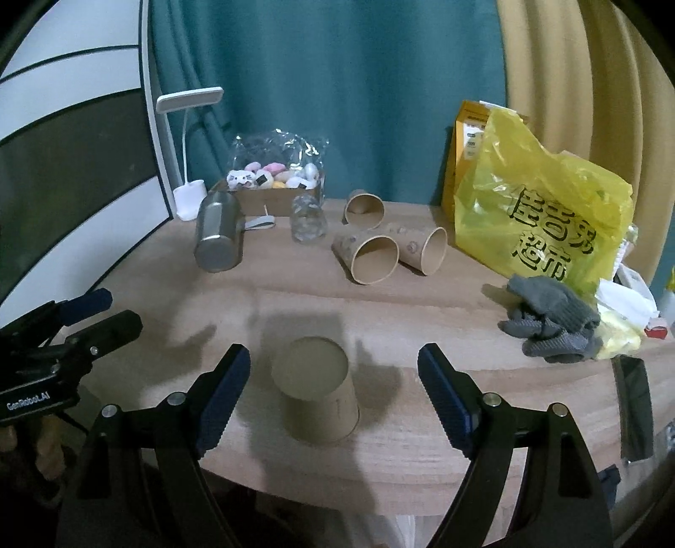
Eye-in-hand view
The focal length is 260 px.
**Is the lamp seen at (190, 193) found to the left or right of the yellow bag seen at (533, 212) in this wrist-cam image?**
left

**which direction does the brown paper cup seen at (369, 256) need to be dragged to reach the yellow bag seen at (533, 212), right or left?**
right

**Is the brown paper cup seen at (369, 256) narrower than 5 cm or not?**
no

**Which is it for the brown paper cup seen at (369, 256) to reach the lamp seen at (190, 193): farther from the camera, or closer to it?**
farther

